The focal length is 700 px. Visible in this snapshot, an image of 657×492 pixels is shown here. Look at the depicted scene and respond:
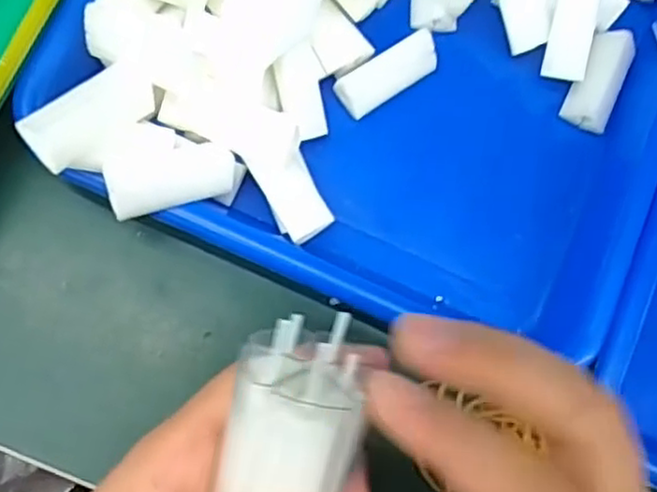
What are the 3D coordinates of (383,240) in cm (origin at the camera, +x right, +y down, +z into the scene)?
(2.3, -0.2, 30.1)

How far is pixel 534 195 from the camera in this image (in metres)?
0.317

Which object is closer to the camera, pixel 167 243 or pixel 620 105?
pixel 167 243

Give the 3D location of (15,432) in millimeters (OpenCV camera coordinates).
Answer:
(-120, 72, 270)

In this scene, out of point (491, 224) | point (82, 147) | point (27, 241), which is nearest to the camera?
point (82, 147)

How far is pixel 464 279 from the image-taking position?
0.304 metres

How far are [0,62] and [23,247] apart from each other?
72 millimetres

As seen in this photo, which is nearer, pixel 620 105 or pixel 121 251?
pixel 121 251

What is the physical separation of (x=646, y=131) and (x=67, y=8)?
0.799 feet

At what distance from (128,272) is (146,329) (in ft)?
0.080

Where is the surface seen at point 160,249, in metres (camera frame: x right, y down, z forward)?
(-0.070, 0.001, 0.291)

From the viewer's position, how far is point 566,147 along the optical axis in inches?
12.66

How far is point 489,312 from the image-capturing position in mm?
299

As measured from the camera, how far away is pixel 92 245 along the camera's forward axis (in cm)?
28.3

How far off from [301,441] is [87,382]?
12.5 cm

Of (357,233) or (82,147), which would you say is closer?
(82,147)

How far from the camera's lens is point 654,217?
29.3cm

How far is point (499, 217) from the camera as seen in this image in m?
0.314

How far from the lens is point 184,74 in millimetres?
273

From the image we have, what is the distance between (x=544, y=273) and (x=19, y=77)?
0.747 ft

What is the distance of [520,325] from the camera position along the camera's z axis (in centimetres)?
29.9

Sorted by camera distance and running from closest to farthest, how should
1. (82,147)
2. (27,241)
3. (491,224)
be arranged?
(82,147), (27,241), (491,224)

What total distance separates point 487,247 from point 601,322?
0.186ft
